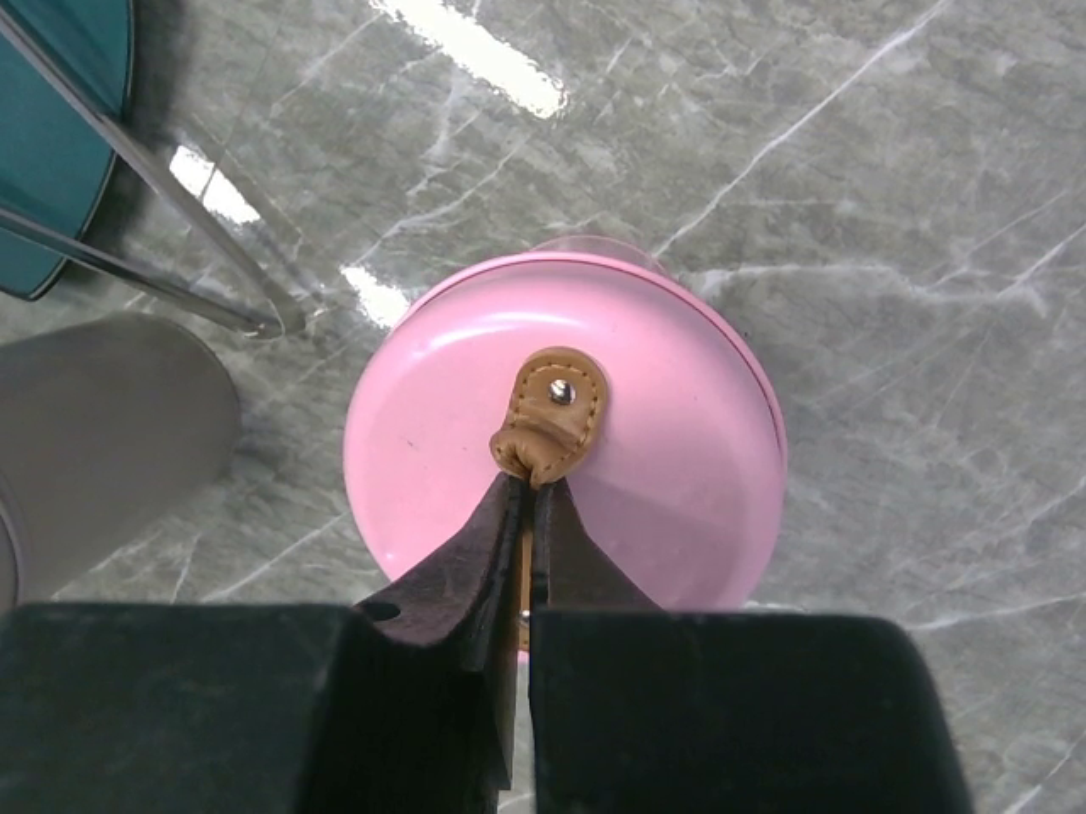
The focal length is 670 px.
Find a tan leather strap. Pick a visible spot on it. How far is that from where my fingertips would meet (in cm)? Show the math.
Where the fingertips would meet: at (531, 486), depth ≈ 14.9 cm
Tan leather strap: at (548, 431), depth ≈ 13.8 cm
Forward = object depth − fingertip depth = 13.8 − 14.9 = -1.1 cm
Right of the fingertips ≈ 0.4 cm
Down from the fingertips ≈ -1.3 cm
Straight-line distance = √(forward² + right² + down²) = √((-1.1)² + 0.4² + (-1.3)²) = 1.7 cm
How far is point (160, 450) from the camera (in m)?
0.303
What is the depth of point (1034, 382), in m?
0.309
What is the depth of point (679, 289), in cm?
14.3
